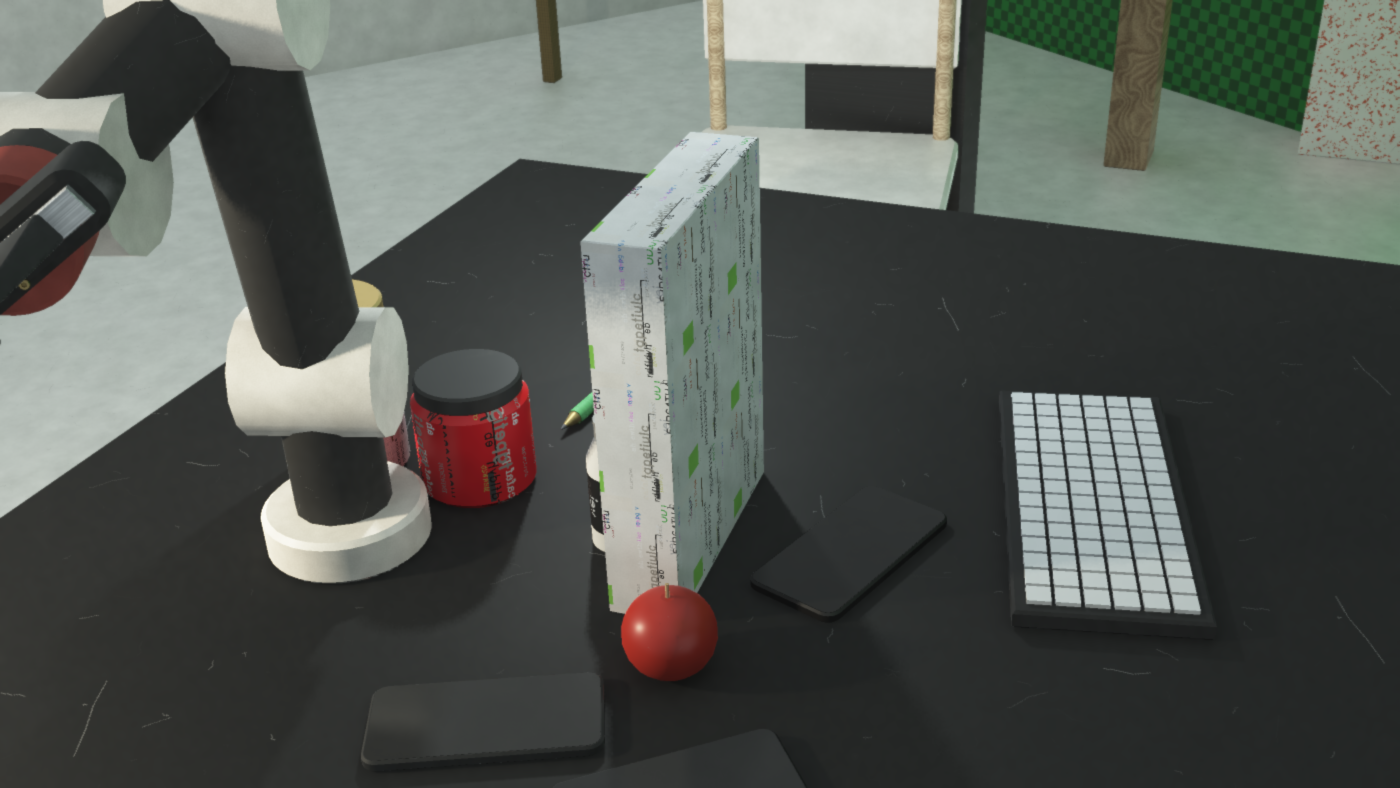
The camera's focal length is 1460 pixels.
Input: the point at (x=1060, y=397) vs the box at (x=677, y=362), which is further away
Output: The point at (x=1060, y=397)
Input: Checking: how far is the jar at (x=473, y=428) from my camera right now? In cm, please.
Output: 107.8 cm
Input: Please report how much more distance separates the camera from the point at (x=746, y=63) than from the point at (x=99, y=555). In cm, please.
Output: 332.2 cm
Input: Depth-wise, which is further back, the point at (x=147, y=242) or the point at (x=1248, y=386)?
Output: The point at (x=1248, y=386)
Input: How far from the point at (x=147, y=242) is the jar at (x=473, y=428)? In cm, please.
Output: 31.1 cm
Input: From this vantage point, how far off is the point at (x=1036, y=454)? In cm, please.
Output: 112.7 cm
